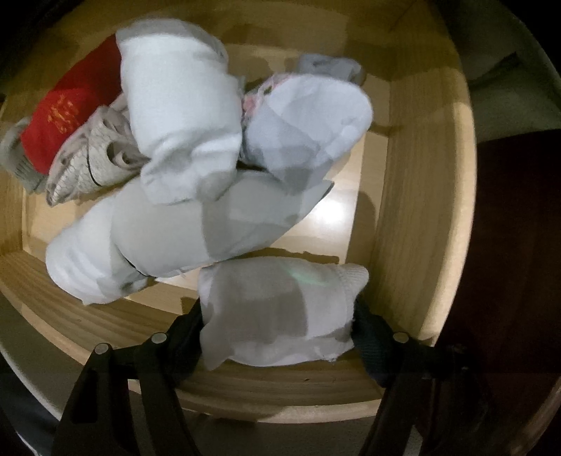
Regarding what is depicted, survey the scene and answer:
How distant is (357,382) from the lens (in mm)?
101

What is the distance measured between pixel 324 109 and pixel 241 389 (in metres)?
0.141

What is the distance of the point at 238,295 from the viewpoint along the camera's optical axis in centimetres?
9.3

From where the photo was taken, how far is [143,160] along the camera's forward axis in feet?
0.337

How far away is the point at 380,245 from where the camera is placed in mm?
136

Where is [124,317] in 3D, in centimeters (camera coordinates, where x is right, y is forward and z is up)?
(-11.8, 12.4, -6.0)

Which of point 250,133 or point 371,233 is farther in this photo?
point 371,233

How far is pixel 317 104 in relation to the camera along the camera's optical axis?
0.082 m

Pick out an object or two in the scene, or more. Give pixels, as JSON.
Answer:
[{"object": "red garment", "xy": [70, 105]}, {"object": "patterned garment", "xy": [88, 158]}]

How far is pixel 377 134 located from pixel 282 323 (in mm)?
136

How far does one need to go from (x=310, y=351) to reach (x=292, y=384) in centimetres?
3.0

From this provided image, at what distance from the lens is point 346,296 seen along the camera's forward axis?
0.098m

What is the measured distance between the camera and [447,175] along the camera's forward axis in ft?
0.247

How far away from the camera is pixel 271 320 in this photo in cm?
9.1

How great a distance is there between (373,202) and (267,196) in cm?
7.7

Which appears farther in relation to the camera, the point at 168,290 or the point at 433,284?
the point at 168,290

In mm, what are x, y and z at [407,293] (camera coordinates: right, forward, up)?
(69, 100, -30)
